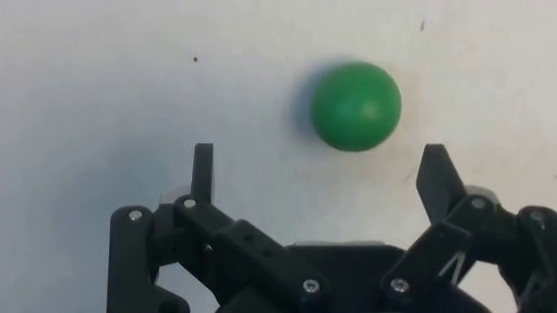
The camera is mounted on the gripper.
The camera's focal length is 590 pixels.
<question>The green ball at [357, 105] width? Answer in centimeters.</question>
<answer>4.4</answer>
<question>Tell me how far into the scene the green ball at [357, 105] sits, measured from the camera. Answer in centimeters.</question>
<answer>27.8</answer>
